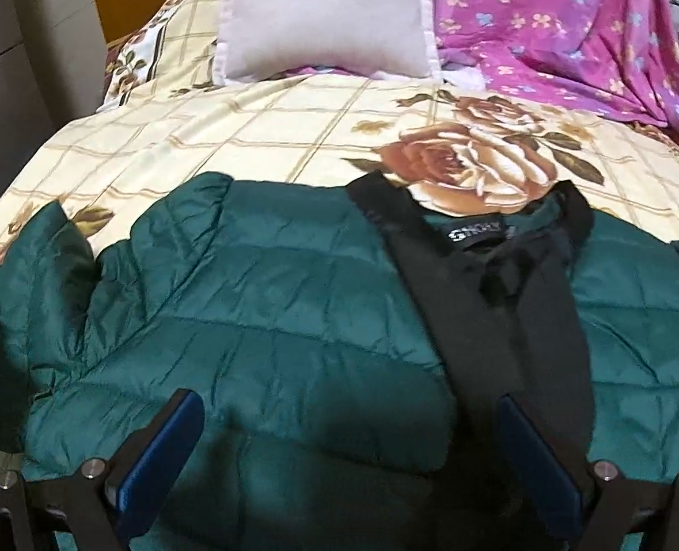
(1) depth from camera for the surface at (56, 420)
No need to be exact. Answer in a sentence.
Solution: Looking through the camera, the surface at (56, 420) is about 12 cm away.
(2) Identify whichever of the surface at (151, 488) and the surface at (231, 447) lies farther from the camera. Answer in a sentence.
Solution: Of the surface at (151, 488) and the surface at (231, 447), the camera is farther from the surface at (231, 447).
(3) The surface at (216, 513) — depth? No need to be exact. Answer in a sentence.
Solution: Along the camera's viewing axis, the surface at (216, 513) is 11 cm out.
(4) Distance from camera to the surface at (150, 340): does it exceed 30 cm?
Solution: no
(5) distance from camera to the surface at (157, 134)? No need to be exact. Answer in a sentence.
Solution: The camera sees the surface at (157, 134) at a depth of 42 cm.
